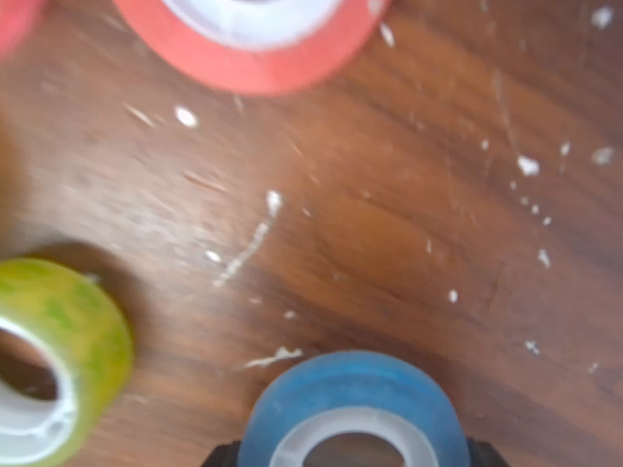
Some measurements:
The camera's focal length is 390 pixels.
What depth would a depth sensor at the camera report for the blue tape roll at (352, 379)? -> 8.4 cm.
Range to pixel (530, 463)? -> 10.6 cm.
Camera distance of pixel (264, 295)? -> 9.6 cm.
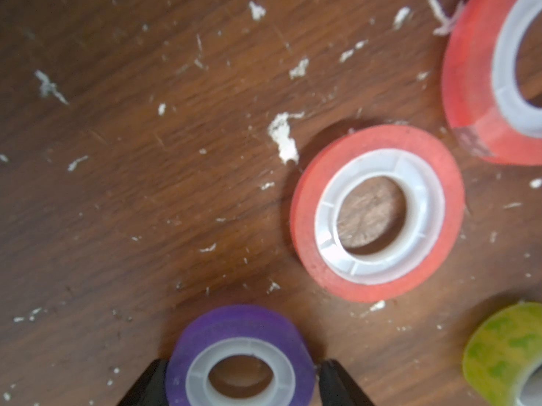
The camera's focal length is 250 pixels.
What depth would a depth sensor at the camera report for the purple tape roll at (240, 366)? -> 8.7 cm.
Range to pixel (154, 400)? -> 7.1 cm.
Camera distance of pixel (437, 182)? -> 8.0 cm.
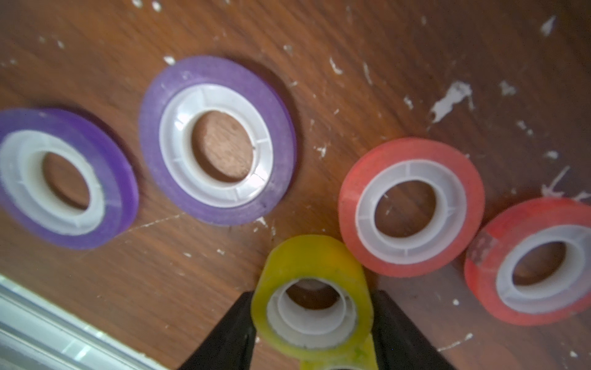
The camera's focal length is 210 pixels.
What depth would a depth sensor at the camera report for the yellow roll at (306, 256)? -> 8.0 cm.
Range to pixel (401, 263)? -> 8.6 cm.
Camera distance of pixel (305, 225)? -> 9.2 cm.
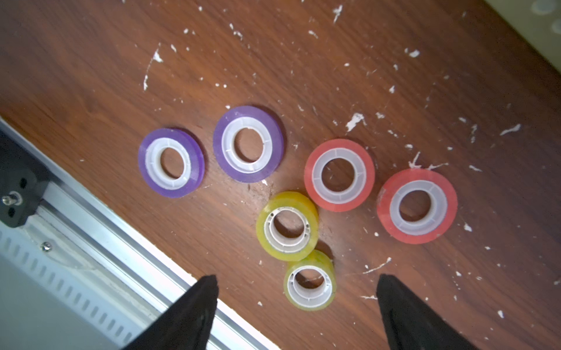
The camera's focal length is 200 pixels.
What depth would a depth sensor at the camera report for pixel (339, 169)? -> 15.8 cm.
Range to pixel (58, 114)? -> 17.4 cm.
Camera distance of the pale roll at (309, 299)? -> 16.5 cm.
